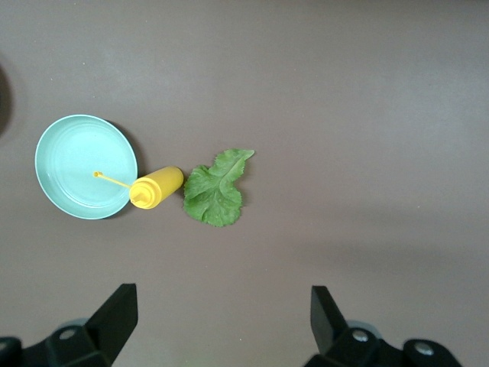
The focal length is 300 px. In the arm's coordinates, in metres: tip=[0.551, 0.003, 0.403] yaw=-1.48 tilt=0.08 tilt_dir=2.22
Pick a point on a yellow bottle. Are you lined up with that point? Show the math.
Yellow bottle: at (155, 186)
Where the gripper would land: (252, 182)
Offset right in the image ≈ -0.136 m
Offset up in the image ≈ 0.016 m
Image right, in the arm's axes = (cos(yaw), sin(yaw)) = (cos(-1.48), sin(-1.48)) = (0.091, -0.996)
Image up, in the arm's axes = (-sin(yaw), cos(yaw)) = (0.996, 0.091)
Move = offset right × image right + offset up × image up = -0.136 × (0.091, -0.996) + 0.016 × (0.996, 0.091) = (0.004, 0.137) m
Target = tip + move = (0.551, 0.003) + (0.004, 0.137) = (0.555, 0.140) m
Distance to move = √(0.004² + 0.137²) = 0.137 m
Lined up (within 0.02 m)? 0.137 ≥ 0.02, so no
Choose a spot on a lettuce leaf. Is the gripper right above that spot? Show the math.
Lettuce leaf: at (212, 202)
Where the gripper would land: (252, 182)
Offset right in the image ≈ -0.076 m
Offset up in the image ≈ -0.035 m
Image right, in the arm's axes = (cos(yaw), sin(yaw)) = (cos(-1.48), sin(-1.48)) = (0.091, -0.996)
Image up, in the arm's axes = (-sin(yaw), cos(yaw)) = (0.996, 0.091)
Move = offset right × image right + offset up × image up = -0.076 × (0.091, -0.996) + (-0.035) × (0.996, 0.091) = (-0.042, 0.073) m
Target = tip + move = (0.551, 0.003) + (-0.042, 0.073) = (0.509, 0.076) m
Distance to move = √((-0.042)² + 0.073²) = 0.084 m
Lined up (within 0.02 m)? 0.084 ≥ 0.02, so no
